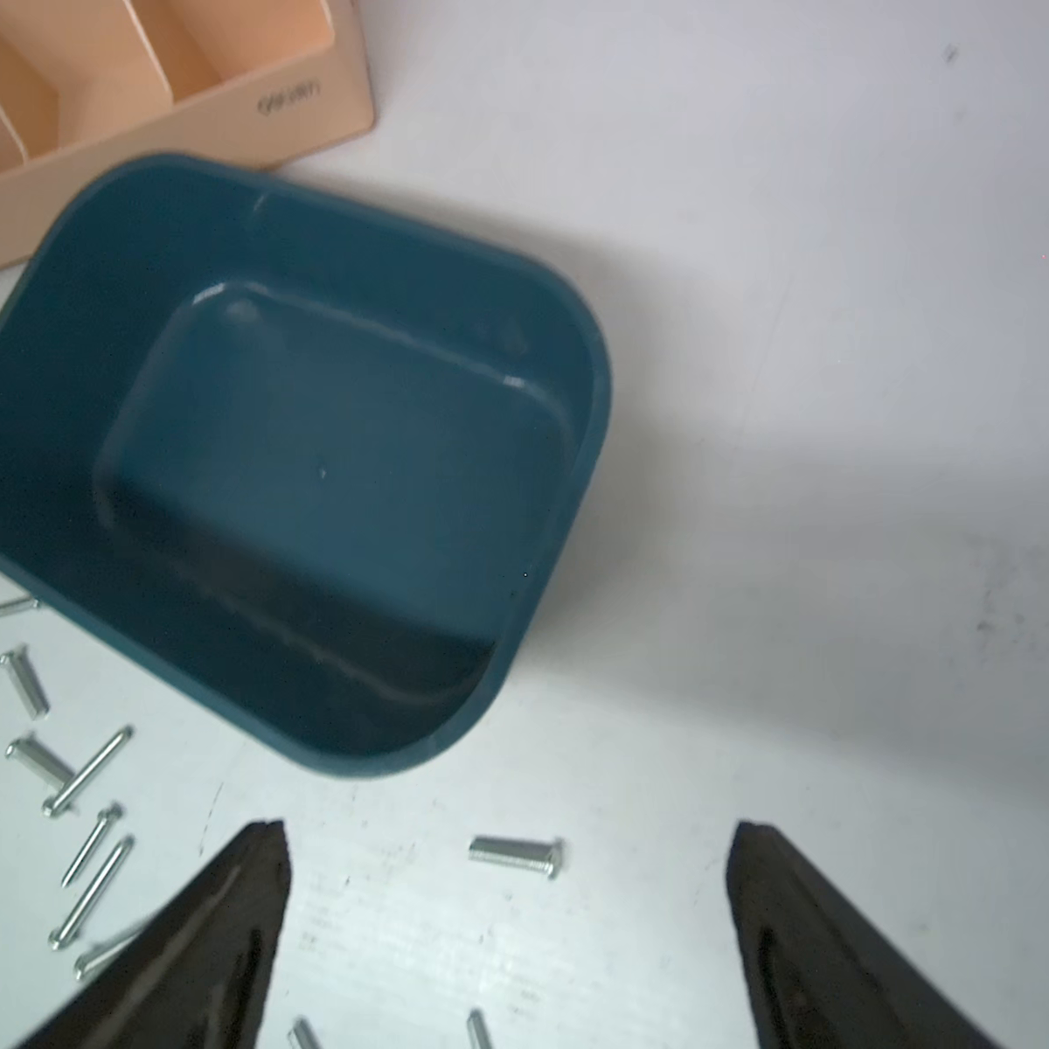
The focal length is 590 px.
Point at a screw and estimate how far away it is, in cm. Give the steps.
Pixel: (494, 850)
Edges: (468, 855), (561, 859)
Span in pixels = √((561 − 468)² + (859 − 855)²) = 93 px
True span ≈ 3.4 cm
Distance = focal length × true span ÷ span in pixels = 590 × 3.4 ÷ 93 = 21.6 cm
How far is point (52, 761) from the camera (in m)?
0.263
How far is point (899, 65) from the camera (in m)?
0.256
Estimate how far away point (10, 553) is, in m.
0.215
